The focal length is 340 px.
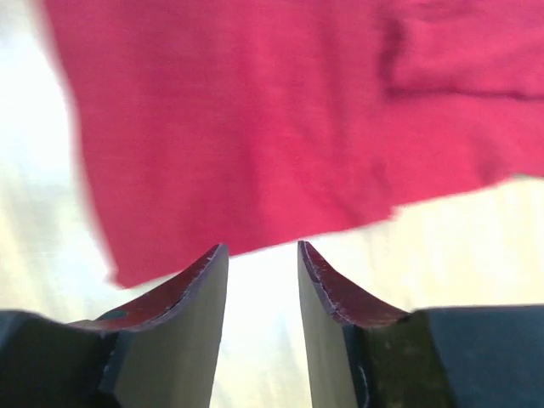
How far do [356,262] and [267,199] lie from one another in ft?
0.277

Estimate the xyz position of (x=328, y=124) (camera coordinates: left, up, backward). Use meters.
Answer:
(-0.038, 0.057, -0.234)

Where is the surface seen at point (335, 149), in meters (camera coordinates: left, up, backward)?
(-0.044, 0.040, -0.237)

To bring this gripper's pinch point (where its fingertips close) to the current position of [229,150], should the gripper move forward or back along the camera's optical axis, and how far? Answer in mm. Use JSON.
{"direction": "forward", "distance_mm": 72}

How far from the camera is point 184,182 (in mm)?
216

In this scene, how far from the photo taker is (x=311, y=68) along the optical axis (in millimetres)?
228

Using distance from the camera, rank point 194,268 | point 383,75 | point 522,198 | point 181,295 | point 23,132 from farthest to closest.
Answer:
point 522,198 → point 383,75 → point 23,132 → point 194,268 → point 181,295

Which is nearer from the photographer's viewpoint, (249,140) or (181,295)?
(181,295)

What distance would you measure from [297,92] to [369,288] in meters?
0.154

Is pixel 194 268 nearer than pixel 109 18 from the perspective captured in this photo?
Yes

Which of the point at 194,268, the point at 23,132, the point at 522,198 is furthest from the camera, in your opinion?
the point at 522,198

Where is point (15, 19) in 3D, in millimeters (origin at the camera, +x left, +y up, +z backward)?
(146, 106, -189)

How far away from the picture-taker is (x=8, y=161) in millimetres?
195

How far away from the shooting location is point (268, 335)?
9.54 inches

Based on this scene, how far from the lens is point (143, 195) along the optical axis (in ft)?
0.690

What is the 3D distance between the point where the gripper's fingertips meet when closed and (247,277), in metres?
0.091

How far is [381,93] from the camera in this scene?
0.791 feet

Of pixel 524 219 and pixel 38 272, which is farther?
pixel 524 219

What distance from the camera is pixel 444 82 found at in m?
0.250

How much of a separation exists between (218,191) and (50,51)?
127 millimetres

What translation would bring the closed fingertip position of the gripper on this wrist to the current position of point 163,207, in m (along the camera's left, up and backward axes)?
(0.065, 0.018, -0.065)

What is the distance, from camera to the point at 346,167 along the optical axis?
24.1cm

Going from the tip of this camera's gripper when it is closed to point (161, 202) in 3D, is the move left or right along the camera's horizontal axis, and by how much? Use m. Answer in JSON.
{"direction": "left", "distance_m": 0.066}

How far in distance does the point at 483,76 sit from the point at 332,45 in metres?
0.124

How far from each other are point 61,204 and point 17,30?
102mm

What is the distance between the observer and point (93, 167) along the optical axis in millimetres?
204

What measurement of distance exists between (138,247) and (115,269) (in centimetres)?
2.1
